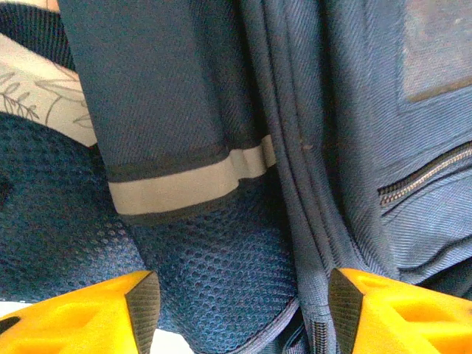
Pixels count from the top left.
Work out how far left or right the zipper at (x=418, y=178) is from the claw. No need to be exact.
Maybe 8 centimetres to the right.

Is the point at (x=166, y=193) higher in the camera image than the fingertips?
Yes.

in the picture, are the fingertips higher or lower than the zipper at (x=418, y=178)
The fingertips are lower in the picture.

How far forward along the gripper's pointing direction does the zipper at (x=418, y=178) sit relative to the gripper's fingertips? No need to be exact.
Still 5 centimetres.

